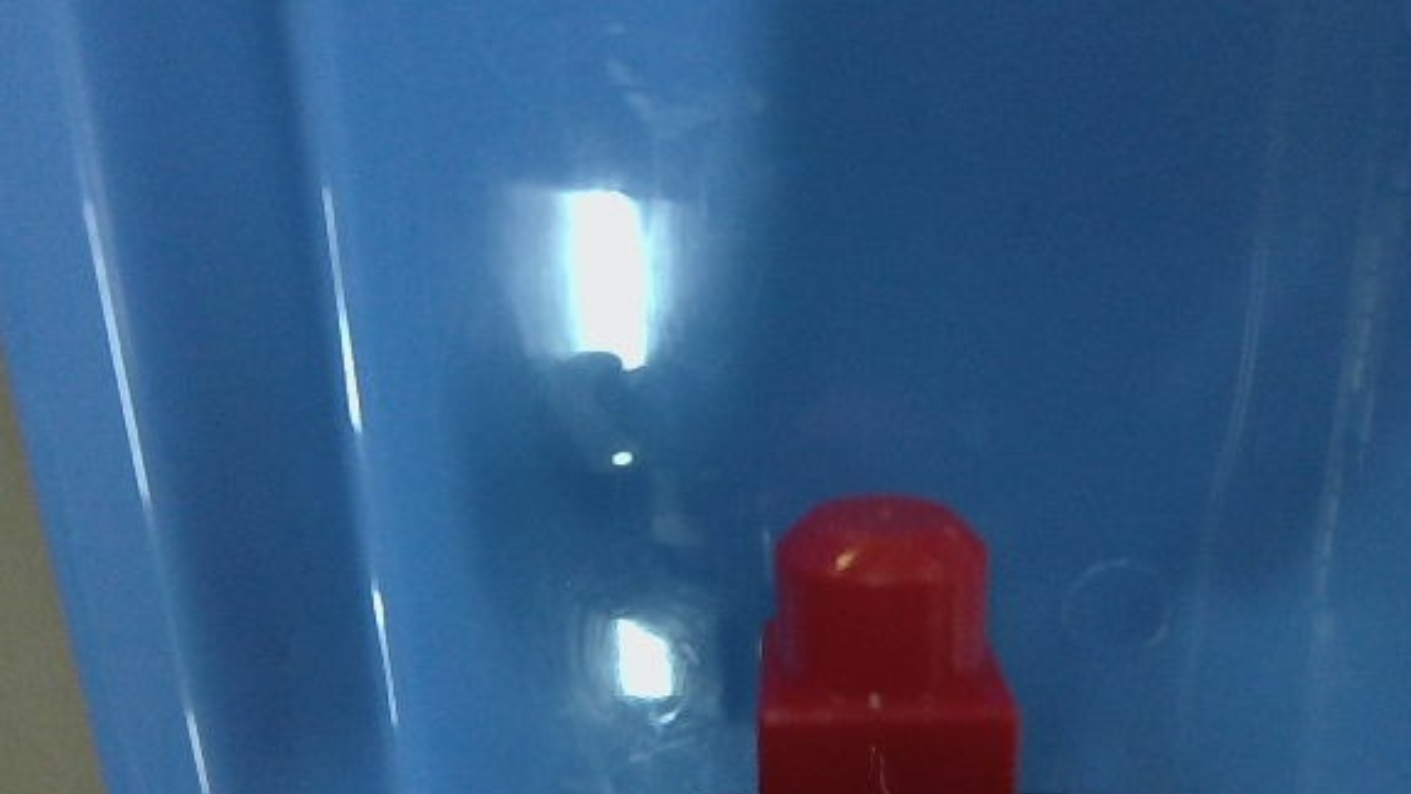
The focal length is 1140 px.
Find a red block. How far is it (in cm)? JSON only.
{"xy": [888, 711], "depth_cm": 13.8}
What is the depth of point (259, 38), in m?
0.132
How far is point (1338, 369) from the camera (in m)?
0.158
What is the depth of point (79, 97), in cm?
11.5
